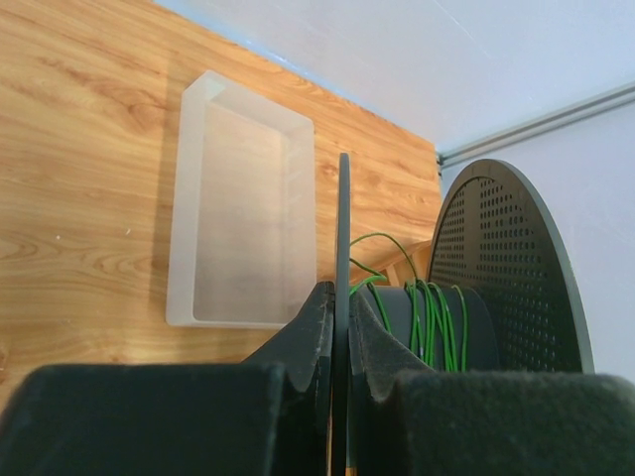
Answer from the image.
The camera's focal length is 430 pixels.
the spot at pixel (589, 224) vs the spot at pixel (503, 352) farther = spot at pixel (589, 224)
the spot at pixel (423, 136) ↔ the spot at pixel (589, 224) distance (inches) = 15.2
depth to the spot at pixel (294, 146) (inches) = 24.9
the spot at pixel (9, 38) camera distance (inches) = 16.5
the spot at pixel (551, 255) vs the spot at pixel (364, 119) nearer = spot at pixel (551, 255)
direct distance the spot at pixel (551, 255)–the spot at pixel (294, 146) (inches) = 21.2
estimated depth of the spot at pixel (423, 136) (inches) = 37.3
